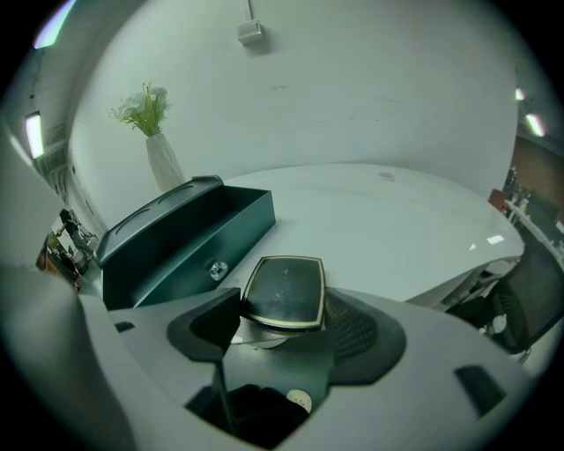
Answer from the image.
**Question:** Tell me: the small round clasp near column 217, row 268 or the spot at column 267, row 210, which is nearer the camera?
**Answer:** small round clasp near column 217, row 268

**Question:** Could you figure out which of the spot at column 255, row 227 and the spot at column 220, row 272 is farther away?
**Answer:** spot at column 255, row 227

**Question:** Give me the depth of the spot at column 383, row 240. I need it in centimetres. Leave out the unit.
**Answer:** 15.0

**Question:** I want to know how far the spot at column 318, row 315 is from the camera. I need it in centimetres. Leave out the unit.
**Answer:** 7.7

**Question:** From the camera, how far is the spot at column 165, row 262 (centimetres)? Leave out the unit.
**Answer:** 16.8

